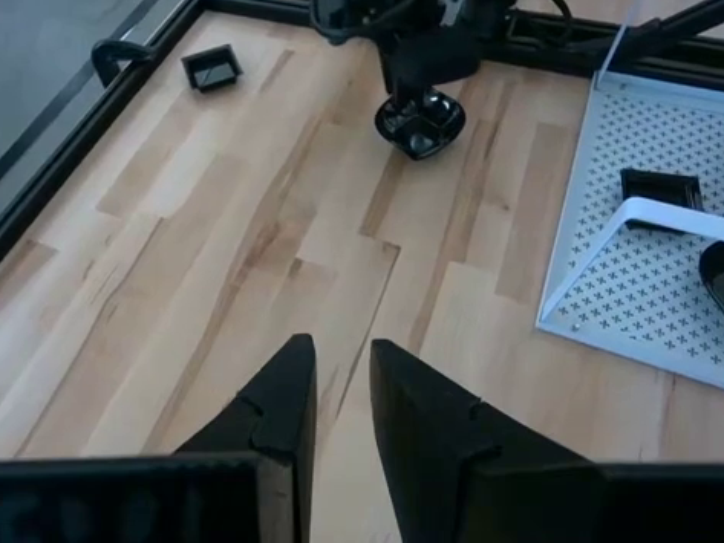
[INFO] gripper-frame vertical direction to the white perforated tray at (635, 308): down
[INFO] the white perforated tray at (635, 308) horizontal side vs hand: right
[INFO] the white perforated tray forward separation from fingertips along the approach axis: 272 millimeters
